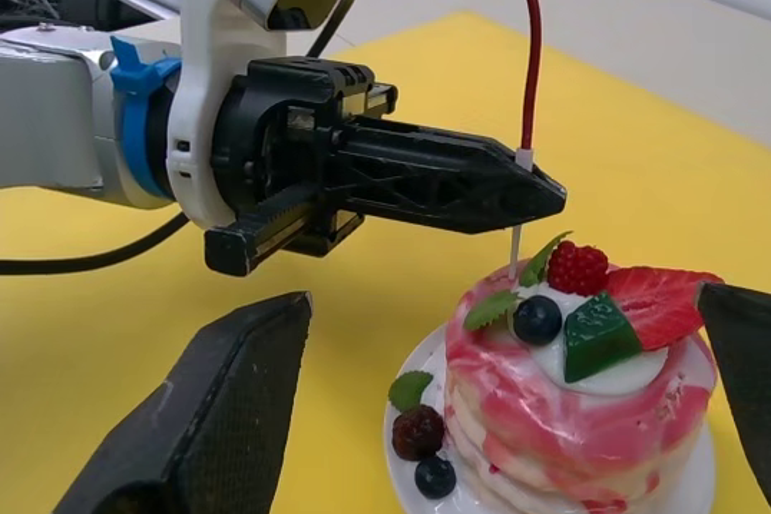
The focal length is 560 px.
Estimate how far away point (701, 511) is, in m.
0.193
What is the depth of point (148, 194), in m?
0.197
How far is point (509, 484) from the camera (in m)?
0.182
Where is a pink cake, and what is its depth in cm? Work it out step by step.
Location: (581, 456)
Opposite edges: (448, 370), (699, 426)
Size in pixels = sqrt((699 - 448)^2 + (426 - 370)^2) = 257 px
Actual size ≈ 7.8 cm
Distance = focal length * actual size / size in pixels = 560 * 7.8 / 257 = 17.0 cm
